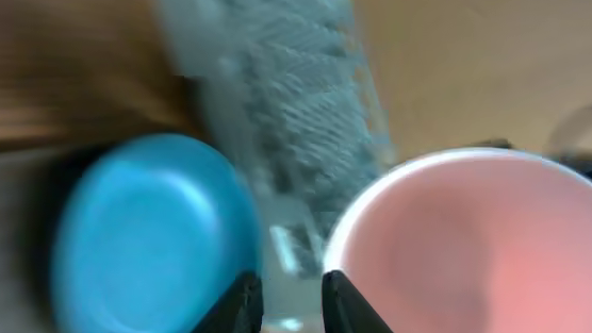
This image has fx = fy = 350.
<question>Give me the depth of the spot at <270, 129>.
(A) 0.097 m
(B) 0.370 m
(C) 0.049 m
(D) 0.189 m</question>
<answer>B</answer>
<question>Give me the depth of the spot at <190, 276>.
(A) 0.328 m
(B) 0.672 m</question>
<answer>A</answer>
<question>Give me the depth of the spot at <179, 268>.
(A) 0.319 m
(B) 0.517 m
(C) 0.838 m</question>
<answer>A</answer>
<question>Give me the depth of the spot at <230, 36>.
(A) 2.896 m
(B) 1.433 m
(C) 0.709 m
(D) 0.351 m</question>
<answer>D</answer>
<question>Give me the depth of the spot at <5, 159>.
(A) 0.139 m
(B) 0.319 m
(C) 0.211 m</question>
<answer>C</answer>
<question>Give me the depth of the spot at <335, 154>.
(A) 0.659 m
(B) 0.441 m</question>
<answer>A</answer>
